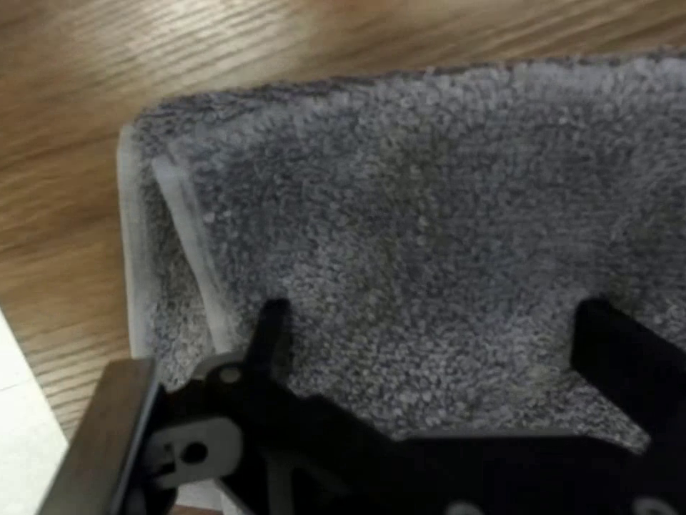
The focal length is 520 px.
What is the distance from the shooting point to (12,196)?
170mm

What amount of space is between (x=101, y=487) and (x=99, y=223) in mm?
111

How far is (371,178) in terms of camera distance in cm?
14.6

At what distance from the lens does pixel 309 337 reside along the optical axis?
6.31 inches

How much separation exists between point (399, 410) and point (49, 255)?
0.414 ft

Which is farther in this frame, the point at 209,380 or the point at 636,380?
the point at 636,380

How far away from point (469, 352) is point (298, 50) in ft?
0.341

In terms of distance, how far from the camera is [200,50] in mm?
155

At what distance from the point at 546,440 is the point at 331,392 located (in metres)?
0.082

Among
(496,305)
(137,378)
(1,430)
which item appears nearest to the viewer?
(137,378)

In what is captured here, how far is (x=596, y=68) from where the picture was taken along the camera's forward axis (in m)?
0.135

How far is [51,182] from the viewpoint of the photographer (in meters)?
0.169

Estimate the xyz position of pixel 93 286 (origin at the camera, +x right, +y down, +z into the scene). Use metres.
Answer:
(-0.085, 0.010, 0.179)

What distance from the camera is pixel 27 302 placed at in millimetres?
181

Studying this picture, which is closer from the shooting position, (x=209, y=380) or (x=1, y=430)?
(x=209, y=380)

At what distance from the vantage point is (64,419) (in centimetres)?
19.5

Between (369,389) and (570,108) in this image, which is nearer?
(570,108)

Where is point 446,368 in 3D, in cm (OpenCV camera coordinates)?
(3.2, 3.4, 16.2)

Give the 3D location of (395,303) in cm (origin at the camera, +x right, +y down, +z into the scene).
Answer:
(1.6, 1.4, 15.7)

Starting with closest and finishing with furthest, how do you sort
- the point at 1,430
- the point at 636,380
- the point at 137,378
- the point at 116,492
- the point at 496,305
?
the point at 116,492 < the point at 137,378 < the point at 636,380 < the point at 496,305 < the point at 1,430

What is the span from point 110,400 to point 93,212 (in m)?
0.089

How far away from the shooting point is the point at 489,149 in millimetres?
141

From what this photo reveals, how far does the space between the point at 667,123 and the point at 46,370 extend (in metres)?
0.212
